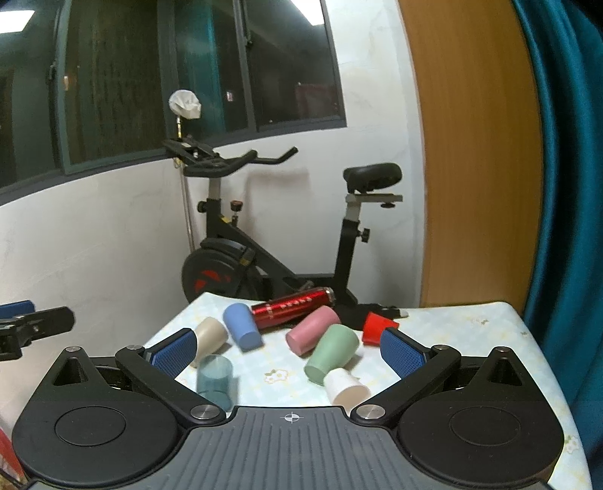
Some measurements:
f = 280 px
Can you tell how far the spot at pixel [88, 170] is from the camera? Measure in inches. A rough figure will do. It's roughly 37 inches from the lens.
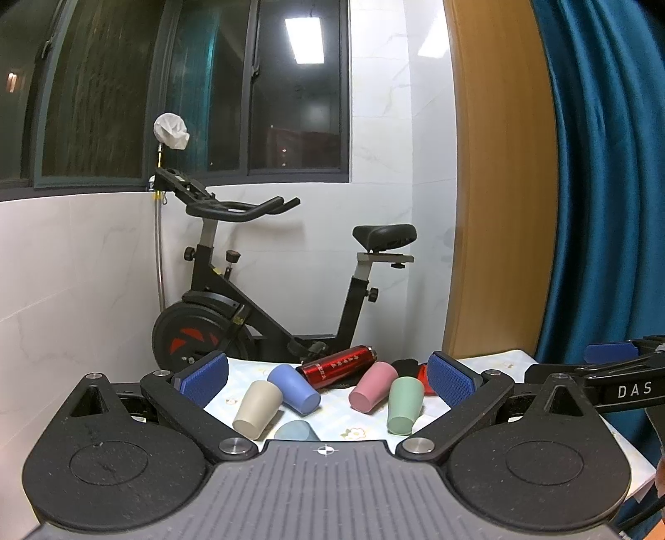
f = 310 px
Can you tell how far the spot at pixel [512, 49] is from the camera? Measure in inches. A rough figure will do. It's roughly 23 inches from the lens.
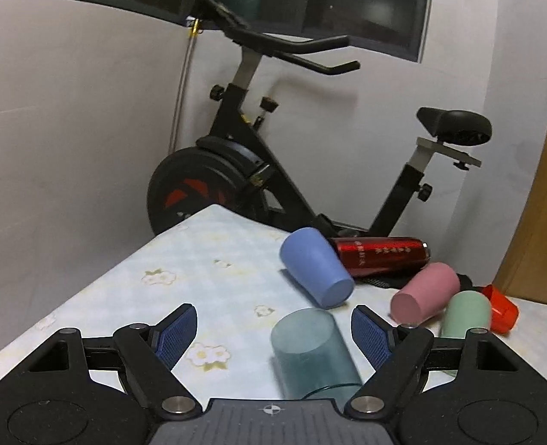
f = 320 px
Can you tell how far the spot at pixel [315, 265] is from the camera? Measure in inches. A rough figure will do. It's roughly 16 inches from the lens.
